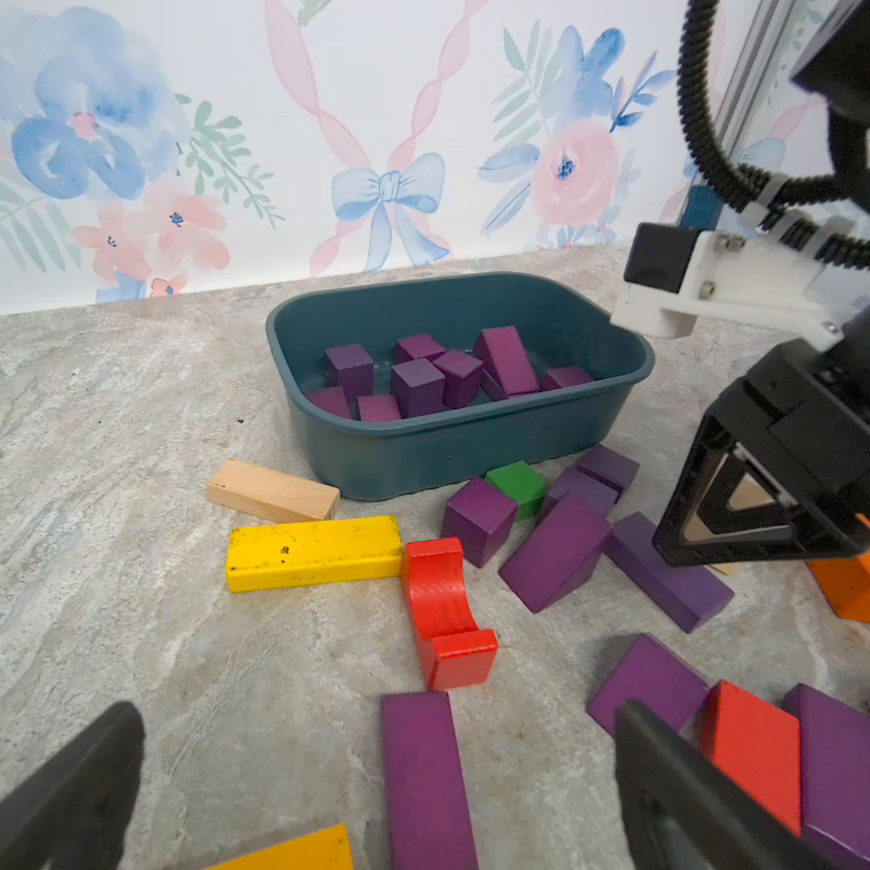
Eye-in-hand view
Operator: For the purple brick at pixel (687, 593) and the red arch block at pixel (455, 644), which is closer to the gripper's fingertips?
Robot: red arch block
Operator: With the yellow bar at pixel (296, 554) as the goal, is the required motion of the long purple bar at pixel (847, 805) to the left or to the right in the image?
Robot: left
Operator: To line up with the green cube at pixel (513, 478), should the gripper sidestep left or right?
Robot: right
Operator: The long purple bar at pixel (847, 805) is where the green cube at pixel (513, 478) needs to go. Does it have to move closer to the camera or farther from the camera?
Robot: closer
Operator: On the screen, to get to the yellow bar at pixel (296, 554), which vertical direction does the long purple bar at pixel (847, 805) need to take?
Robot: up
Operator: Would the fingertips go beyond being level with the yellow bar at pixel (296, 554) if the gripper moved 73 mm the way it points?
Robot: no
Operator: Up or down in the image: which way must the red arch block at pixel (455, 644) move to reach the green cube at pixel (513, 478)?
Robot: up
